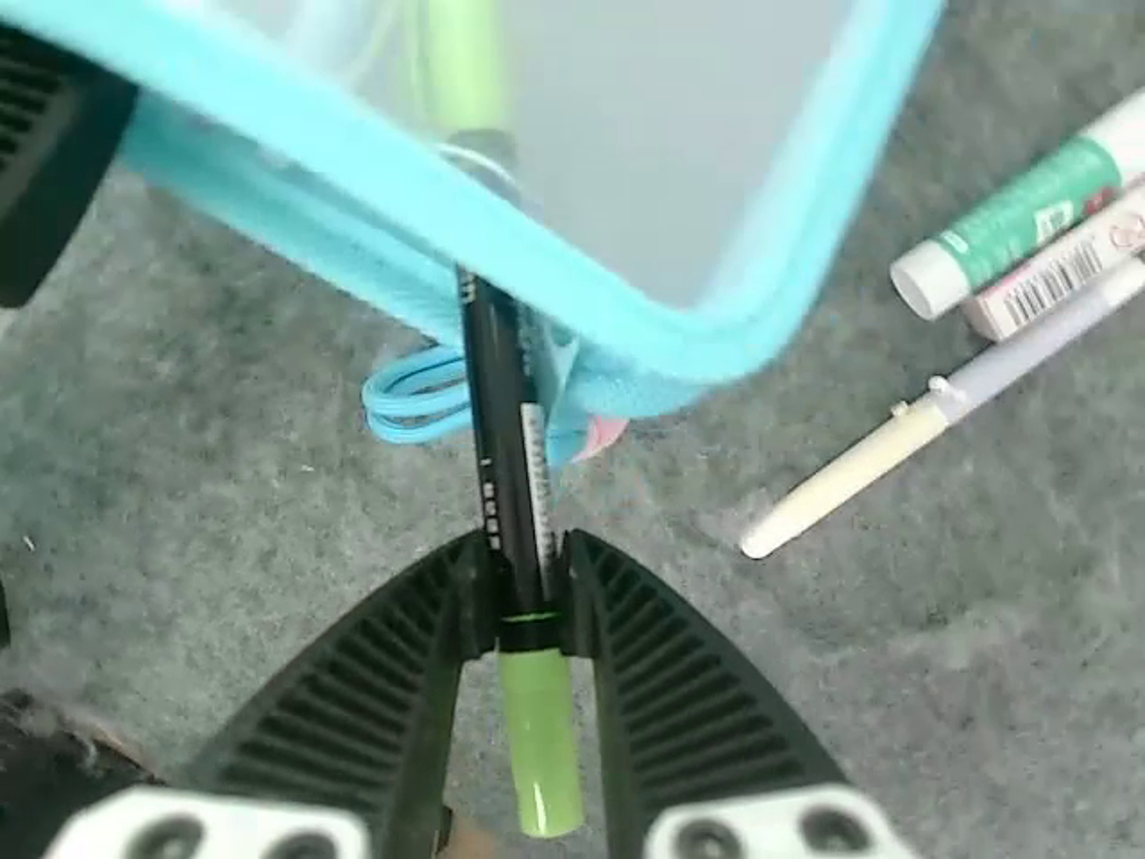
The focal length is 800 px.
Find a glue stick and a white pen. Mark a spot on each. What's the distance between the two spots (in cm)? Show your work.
Glue stick: at (1067, 187), depth ~ 23.5 cm
White pen: at (916, 425), depth ~ 25.0 cm
Offset in the image plane ~ 7.8 cm
Depth offset = 25.0 - 23.5 = 1.5 cm
Total distance = sqrt(offset in the image plane**2 + depth offset**2) = sqrt(7.8**2 + 1.5**2) = 7.9 cm
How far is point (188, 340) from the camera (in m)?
0.244
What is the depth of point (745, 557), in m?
0.264
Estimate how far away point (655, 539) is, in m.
0.261
